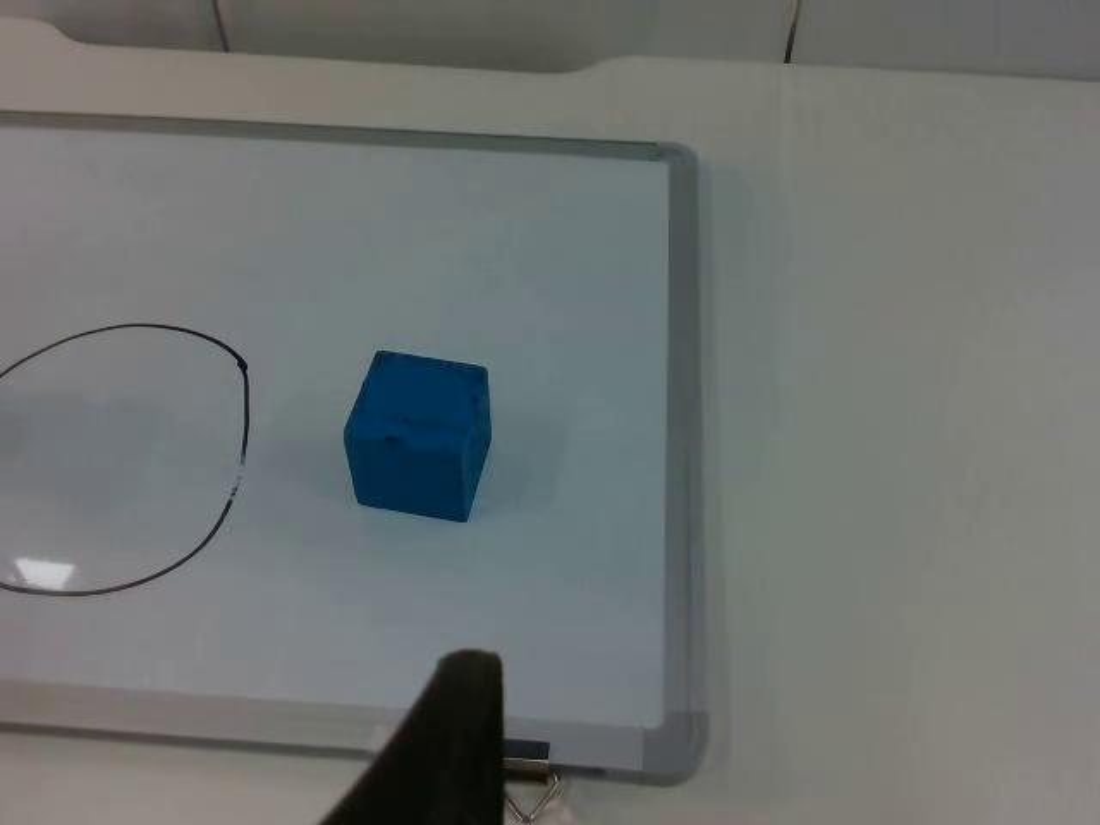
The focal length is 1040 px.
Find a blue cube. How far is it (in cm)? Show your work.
Position in the image: (418, 433)
Endpoints: (404, 512), (431, 357)
Size in pixels = √((431 - 404)² + (512 - 357)²) = 157 px
Real size ≈ 6.9 cm
Distance = focal length × real size / size in pixels = 1040 × 6.9 / 157 = 45.7 cm
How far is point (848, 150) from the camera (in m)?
0.646
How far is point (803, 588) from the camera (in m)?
0.444
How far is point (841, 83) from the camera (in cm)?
69.4
